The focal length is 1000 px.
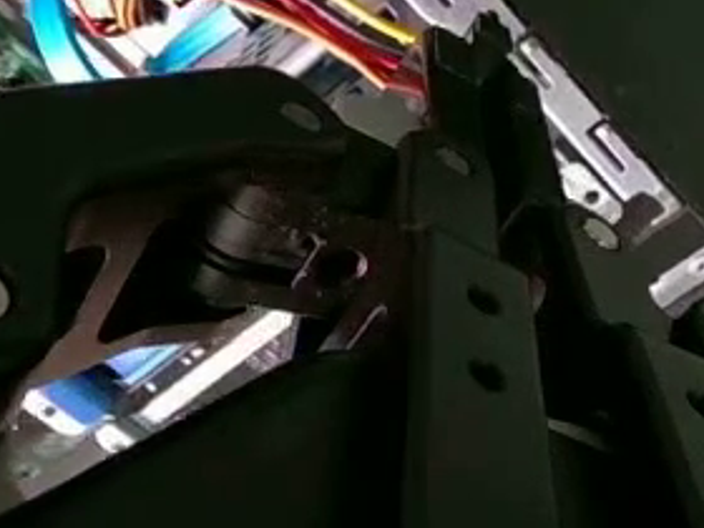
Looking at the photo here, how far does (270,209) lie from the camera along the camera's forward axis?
0.11m

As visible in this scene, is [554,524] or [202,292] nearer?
[554,524]

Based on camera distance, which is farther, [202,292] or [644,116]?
[644,116]

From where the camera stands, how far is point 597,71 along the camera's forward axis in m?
0.17

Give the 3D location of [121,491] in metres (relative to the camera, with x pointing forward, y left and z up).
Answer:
(0.070, 0.016, -0.015)

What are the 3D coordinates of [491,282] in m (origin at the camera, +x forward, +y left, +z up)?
(0.095, -0.013, -0.002)

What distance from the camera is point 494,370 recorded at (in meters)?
0.09

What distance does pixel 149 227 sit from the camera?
100 mm

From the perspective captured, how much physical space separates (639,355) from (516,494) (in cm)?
3.1

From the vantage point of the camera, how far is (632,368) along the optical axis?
0.319ft

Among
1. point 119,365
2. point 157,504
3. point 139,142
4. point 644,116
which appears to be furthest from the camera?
point 119,365

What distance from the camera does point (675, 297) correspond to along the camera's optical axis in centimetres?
19.8

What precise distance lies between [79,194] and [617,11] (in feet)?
0.34

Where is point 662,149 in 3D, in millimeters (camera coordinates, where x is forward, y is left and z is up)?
(173, -55, 20)

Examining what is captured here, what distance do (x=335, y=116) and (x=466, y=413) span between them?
4.9 centimetres

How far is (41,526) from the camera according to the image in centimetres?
6.6

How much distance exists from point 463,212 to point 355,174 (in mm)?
15

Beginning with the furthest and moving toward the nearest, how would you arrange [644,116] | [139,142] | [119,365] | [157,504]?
[119,365], [644,116], [139,142], [157,504]

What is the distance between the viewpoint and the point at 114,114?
96 mm

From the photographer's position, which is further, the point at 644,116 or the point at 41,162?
the point at 644,116

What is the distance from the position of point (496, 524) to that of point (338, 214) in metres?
0.05

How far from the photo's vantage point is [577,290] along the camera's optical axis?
4.45 inches

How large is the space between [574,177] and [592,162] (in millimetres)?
12
